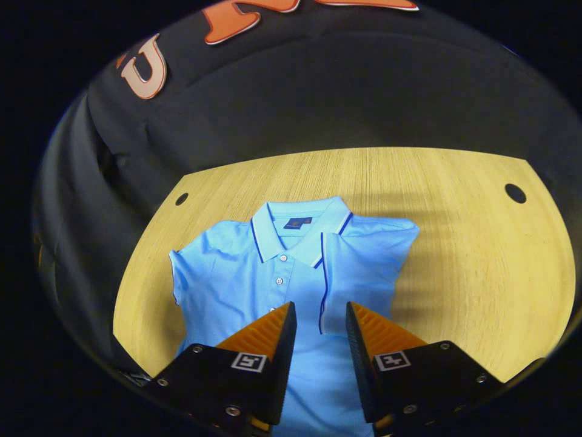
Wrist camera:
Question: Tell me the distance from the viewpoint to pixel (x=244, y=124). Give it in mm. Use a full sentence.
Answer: In this image, the depth of pixel (x=244, y=124) is roughly 384 millimeters.

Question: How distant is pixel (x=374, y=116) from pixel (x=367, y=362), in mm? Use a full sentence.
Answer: Pixel (x=367, y=362) and pixel (x=374, y=116) are 390 millimeters apart.

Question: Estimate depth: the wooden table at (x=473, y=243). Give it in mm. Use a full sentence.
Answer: Along the camera's viewing axis, the wooden table at (x=473, y=243) is 171 millimeters out.

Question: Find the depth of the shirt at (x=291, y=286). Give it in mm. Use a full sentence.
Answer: The estimated depth of the shirt at (x=291, y=286) from the camera is 243 millimeters.

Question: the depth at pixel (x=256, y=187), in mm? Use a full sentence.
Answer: From the viewpoint of this photo, pixel (x=256, y=187) is 421 millimeters away.

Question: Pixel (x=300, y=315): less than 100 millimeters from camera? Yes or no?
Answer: No.

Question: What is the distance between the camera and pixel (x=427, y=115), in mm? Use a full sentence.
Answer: Relative to the camera, pixel (x=427, y=115) sits at a depth of 238 millimeters.

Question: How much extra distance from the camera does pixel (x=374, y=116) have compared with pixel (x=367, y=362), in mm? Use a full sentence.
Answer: Subtracting the depth of pixel (x=367, y=362) from that of pixel (x=374, y=116) gives 228 millimeters.

